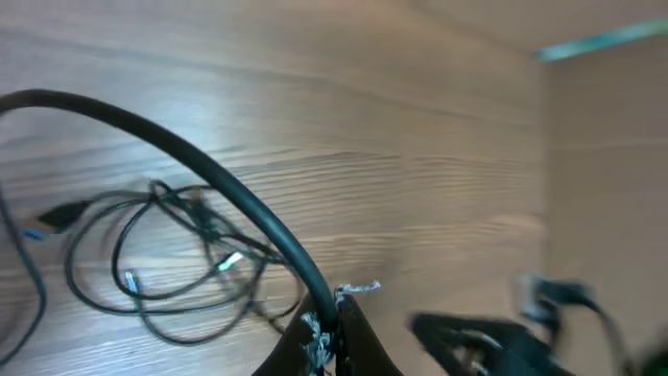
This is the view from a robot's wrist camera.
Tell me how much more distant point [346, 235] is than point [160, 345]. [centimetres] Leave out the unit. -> 13.4
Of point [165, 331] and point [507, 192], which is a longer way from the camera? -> point [507, 192]
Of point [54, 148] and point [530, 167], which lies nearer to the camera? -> point [54, 148]
